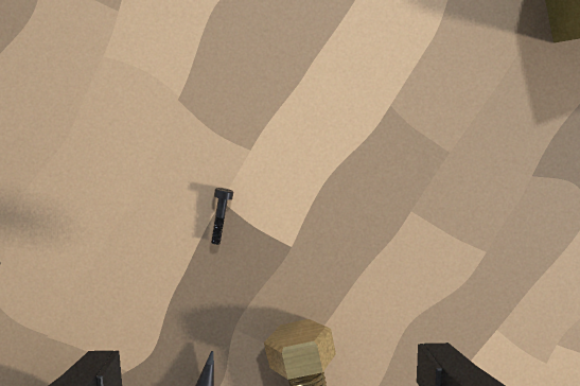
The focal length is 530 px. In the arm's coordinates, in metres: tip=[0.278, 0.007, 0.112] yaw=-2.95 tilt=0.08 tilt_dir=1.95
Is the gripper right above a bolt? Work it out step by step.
Bolt: pixel (304, 366)
Spot straight below the gripper: (264, 278)
Offset right in the picture ≈ 0.016 m
Offset up in the picture ≈ -0.029 m
Picture right, in the arm's axes = (cos(yaw), sin(yaw)) = (cos(-2.95), sin(-2.95)) = (-0.982, -0.190)
Picture up, in the arm's axes = (-sin(yaw), cos(yaw)) = (0.190, -0.982)
Move = offset right × picture right + offset up × picture up = 0.016 × (-0.982, -0.190) + (-0.029) × (0.190, -0.982) = (-0.021, 0.025) m
Target = tip + move = (0.278, 0.007) + (-0.021, 0.025) = (0.257, 0.032) m
Distance to move = √((-0.021)² + 0.025²) = 0.033 m
Lined up (within 0.02 m)? 0.033 ≥ 0.02, so no
